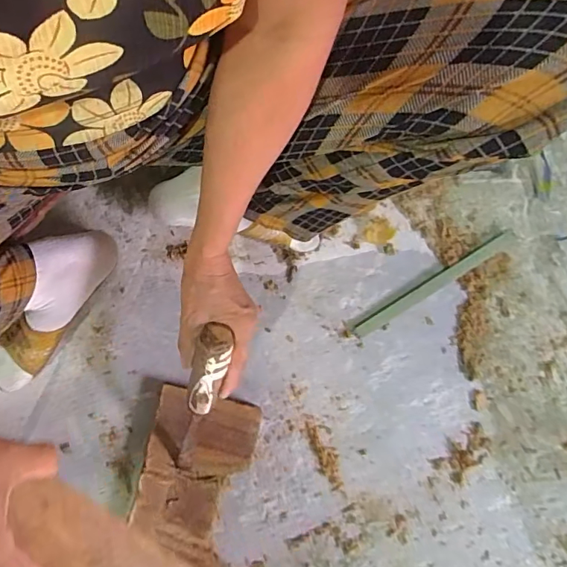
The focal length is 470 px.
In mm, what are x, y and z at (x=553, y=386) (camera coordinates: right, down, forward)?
(326, 119, 695)

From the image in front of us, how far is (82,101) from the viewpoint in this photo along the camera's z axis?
28.5 cm

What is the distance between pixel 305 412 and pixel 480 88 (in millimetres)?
430

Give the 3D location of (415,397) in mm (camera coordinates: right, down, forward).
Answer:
(155, 136, 665)

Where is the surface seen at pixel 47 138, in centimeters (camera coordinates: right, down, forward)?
(-16.1, -9.9, 28.8)

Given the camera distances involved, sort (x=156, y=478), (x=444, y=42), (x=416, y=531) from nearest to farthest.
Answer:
(x=444, y=42)
(x=156, y=478)
(x=416, y=531)

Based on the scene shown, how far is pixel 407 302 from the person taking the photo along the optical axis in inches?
26.69

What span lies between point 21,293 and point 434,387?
51.1 centimetres

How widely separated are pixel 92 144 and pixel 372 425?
0.496 metres

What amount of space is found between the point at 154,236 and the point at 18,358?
223 mm

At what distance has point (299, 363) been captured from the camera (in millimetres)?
641

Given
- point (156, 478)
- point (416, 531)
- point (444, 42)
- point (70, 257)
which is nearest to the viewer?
point (444, 42)

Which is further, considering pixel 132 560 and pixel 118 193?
pixel 118 193

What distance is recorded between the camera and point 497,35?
1.095ft

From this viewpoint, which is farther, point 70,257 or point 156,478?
point 156,478

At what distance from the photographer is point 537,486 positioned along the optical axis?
67.9cm

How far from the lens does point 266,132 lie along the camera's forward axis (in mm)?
358

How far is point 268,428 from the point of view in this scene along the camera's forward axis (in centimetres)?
62.7

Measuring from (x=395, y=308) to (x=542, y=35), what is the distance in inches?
15.51

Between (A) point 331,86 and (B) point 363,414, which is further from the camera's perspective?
(B) point 363,414

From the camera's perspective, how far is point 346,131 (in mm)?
385

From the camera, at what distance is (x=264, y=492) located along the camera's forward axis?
0.617 meters

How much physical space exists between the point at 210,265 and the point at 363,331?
293 millimetres
